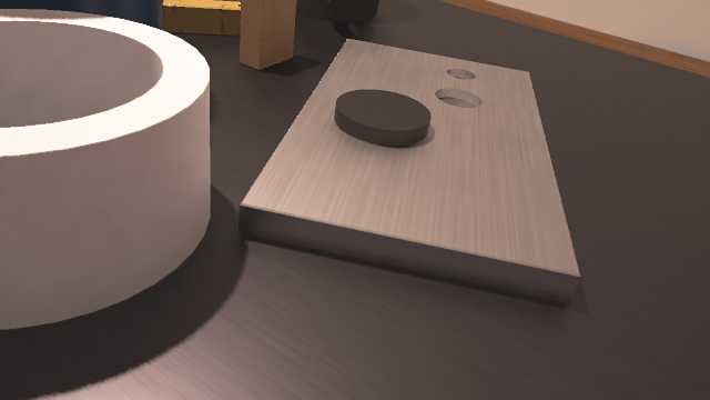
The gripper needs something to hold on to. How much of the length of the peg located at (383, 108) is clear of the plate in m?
0.007 m
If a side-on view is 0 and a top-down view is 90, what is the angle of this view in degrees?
33°
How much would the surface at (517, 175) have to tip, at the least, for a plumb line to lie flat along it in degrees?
90°
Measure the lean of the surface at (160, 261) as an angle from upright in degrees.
0°
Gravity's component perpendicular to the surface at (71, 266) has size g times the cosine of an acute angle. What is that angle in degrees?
90°
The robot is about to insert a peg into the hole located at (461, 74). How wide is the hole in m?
0.016 m
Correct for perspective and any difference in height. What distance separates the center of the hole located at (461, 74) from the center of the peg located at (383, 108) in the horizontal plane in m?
0.087 m
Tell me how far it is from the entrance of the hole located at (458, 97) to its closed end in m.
0.005 m
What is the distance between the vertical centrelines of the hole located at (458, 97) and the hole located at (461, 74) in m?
0.035 m
